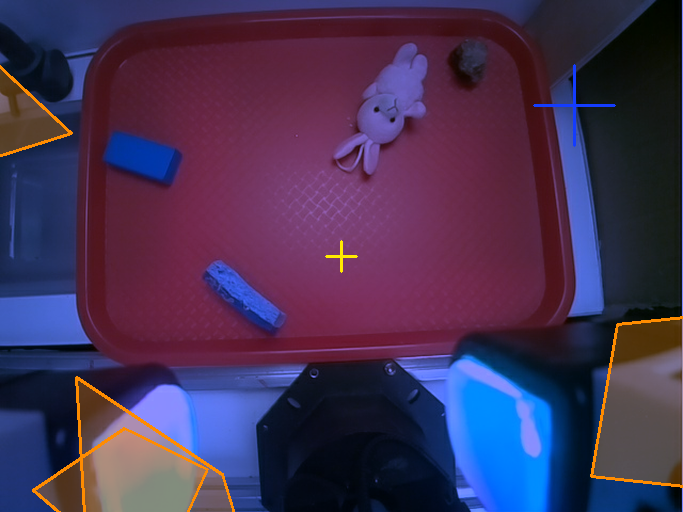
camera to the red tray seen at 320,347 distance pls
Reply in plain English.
276 mm.
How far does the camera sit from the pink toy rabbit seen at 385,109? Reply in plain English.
266 mm, roughly.
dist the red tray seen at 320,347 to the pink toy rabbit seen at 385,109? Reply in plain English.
Looks like 190 mm.
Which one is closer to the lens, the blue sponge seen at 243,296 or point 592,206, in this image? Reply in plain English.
The blue sponge seen at 243,296.
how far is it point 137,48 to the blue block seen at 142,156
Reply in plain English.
112 mm
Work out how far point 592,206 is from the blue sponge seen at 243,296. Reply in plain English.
About 316 mm.
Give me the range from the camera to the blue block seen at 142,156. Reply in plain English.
Roughly 280 mm.
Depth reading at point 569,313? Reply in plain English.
The depth is 295 mm.
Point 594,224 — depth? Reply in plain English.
It's 303 mm away.
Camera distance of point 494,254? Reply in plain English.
Looks like 297 mm.
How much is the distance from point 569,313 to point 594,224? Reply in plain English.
Somewhere around 85 mm.
